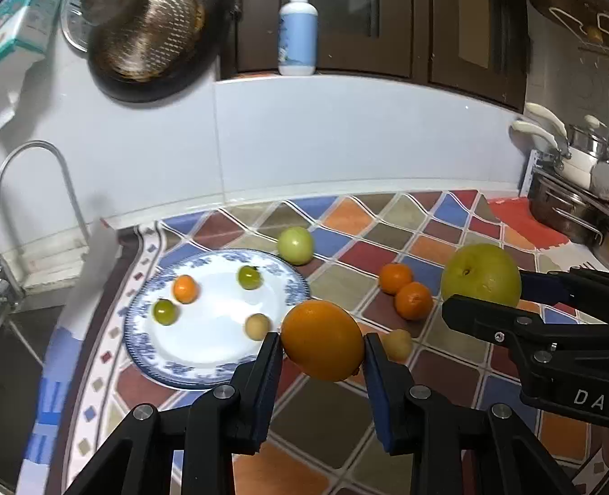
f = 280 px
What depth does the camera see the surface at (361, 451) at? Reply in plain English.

Measured from the camera, the surface at (361, 451) is 16.3 cm away.

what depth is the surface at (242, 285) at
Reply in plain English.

The depth of the surface at (242, 285) is 32.0 cm.

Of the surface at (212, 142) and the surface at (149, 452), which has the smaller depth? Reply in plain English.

In the depth comparison of the surface at (212, 142) and the surface at (149, 452), the closer one is the surface at (149, 452).

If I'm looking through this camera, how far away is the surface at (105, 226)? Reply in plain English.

The surface at (105, 226) is at a depth of 36.4 cm.

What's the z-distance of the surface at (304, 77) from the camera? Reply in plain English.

In this image, the depth of the surface at (304, 77) is roughly 37.5 cm.

